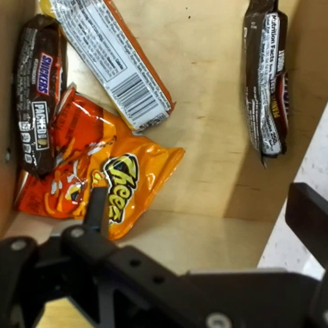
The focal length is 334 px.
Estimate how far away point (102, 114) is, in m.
0.273
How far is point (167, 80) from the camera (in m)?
0.275
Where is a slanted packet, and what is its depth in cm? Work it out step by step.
Location: (114, 63)
Opposite edges: (90, 69), (134, 37)
Size in pixels = √((134 − 90)² + (69 − 37)²) = 54 px
Physical size ≈ 4.0 cm
Depth = focal length × physical size / size in pixels = 334 × 4.0 / 54 = 24.7 cm
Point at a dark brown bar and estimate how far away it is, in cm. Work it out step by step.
Location: (267, 82)
Opposite edges: (245, 83), (287, 82)
Size in pixels = √((287 − 245)² + (83 − 82)²) = 42 px
Physical size ≈ 3.3 cm
Depth = focal length × physical size / size in pixels = 334 × 3.3 / 42 = 26.2 cm
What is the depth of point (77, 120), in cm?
26.9
